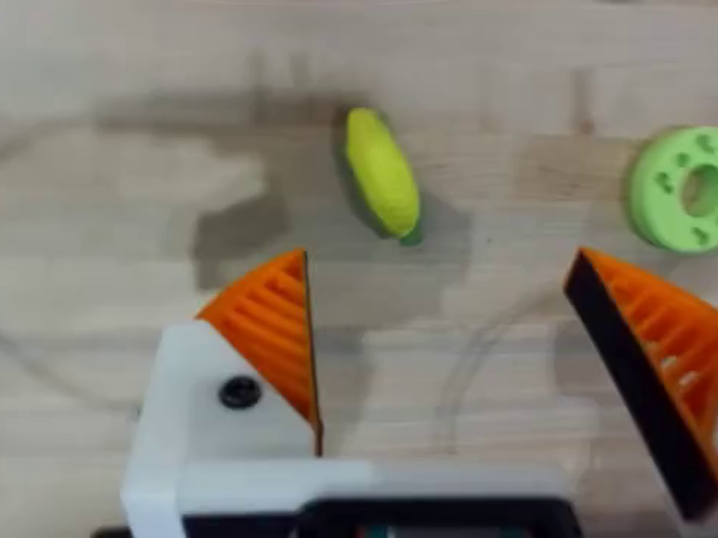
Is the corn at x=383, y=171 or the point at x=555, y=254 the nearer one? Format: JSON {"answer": "corn at x=383, y=171"}
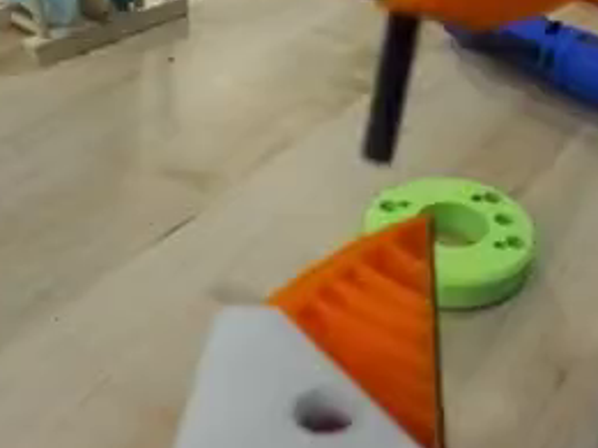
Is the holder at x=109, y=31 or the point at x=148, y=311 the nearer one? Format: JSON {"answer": "point at x=148, y=311"}
